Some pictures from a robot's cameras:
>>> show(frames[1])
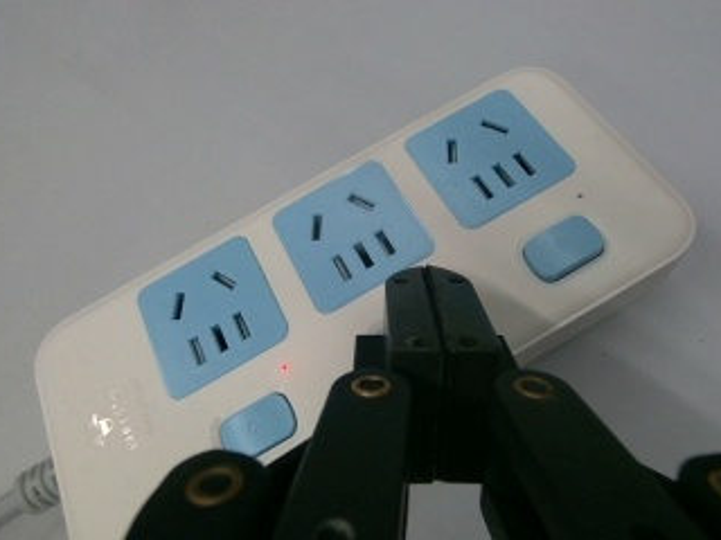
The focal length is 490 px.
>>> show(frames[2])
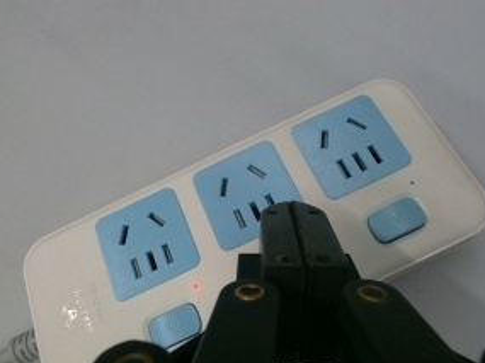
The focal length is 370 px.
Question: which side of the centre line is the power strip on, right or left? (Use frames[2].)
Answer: left

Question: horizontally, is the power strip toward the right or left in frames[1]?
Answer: right

